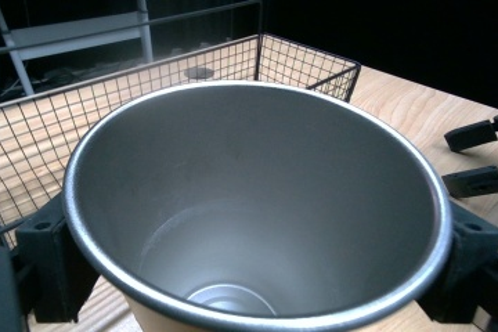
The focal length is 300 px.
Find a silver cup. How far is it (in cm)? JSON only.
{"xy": [257, 212], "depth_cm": 11.8}
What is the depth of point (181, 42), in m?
2.341
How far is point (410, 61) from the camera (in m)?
0.954
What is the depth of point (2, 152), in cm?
32.2
